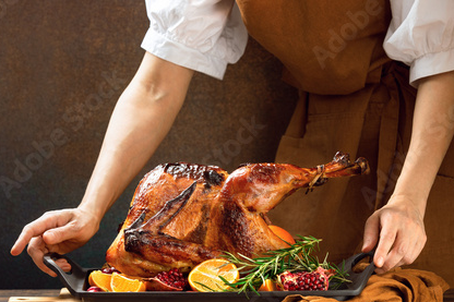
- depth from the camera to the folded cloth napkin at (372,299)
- The folded cloth napkin at (372,299) is at a depth of 1.37 metres.
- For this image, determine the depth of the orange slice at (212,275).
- Along the camera's viewing axis, the orange slice at (212,275) is 1.40 metres out.
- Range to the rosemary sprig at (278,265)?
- The camera sees the rosemary sprig at (278,265) at a depth of 1.42 metres.
